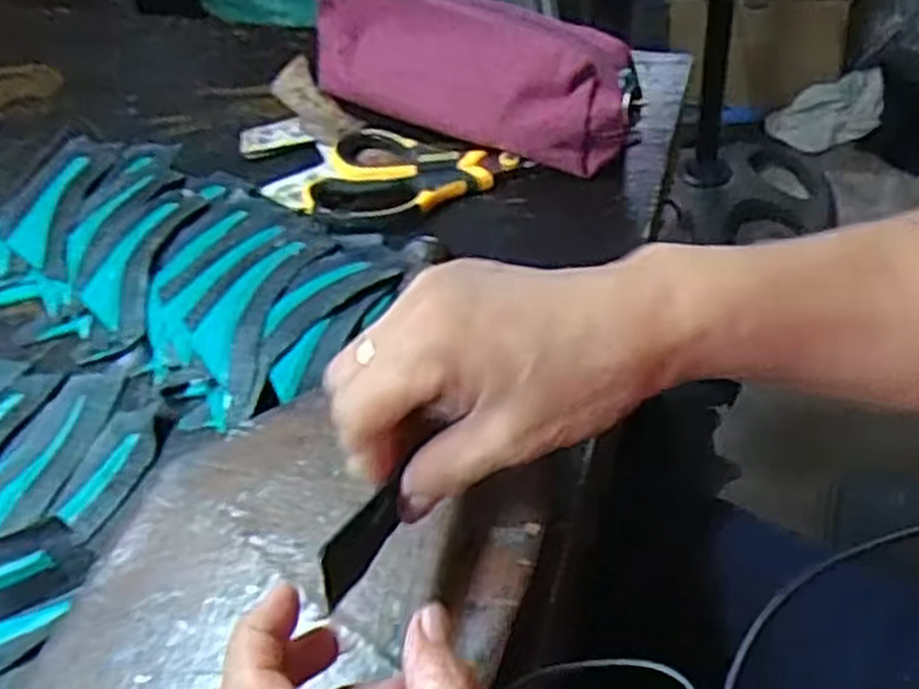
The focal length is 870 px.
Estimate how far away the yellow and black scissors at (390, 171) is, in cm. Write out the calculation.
Edge pixels: (266, 184), (496, 184)
True span across the line of sight ≈ 14.1 cm
Span in pixels = 496 - 266 = 230 px
Depth = focal length × true span / span in pixels = 870 × 14.1 / 230 = 53.3 cm
